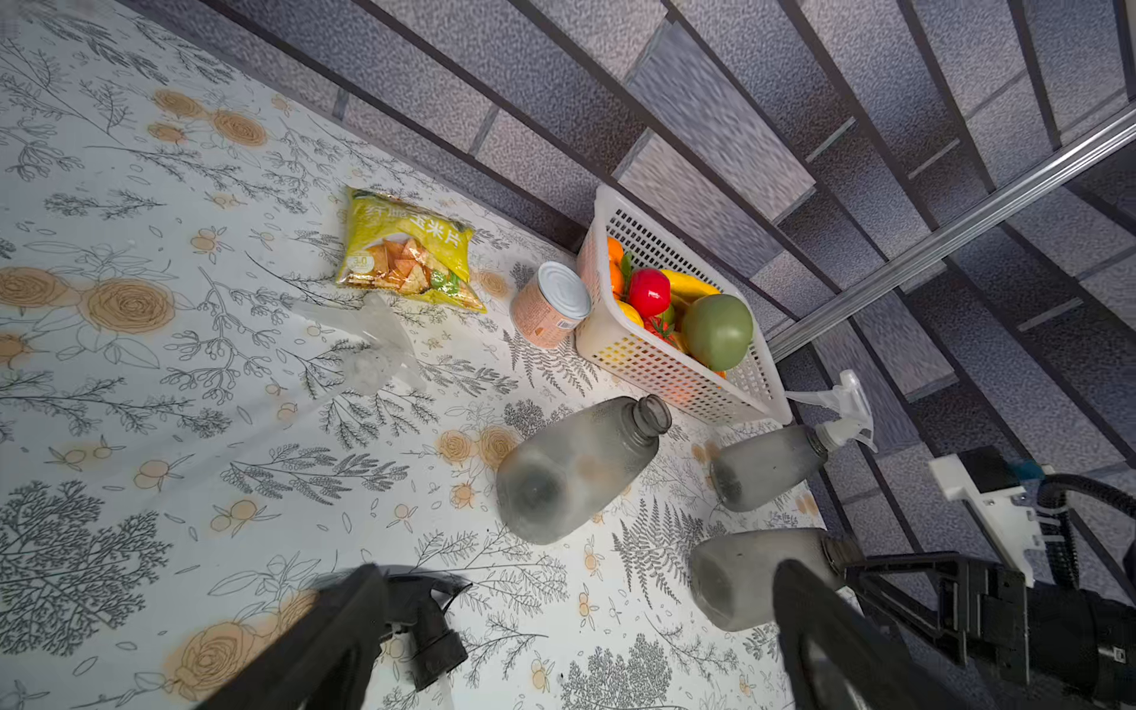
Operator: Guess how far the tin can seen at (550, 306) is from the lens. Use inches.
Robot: 16.7 in
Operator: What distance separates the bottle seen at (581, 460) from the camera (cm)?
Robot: 27.7 cm
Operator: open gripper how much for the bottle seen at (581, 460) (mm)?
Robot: 66 mm
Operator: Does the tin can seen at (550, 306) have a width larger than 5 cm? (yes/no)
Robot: yes
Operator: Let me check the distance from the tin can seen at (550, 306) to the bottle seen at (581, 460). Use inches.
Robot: 7.5 in
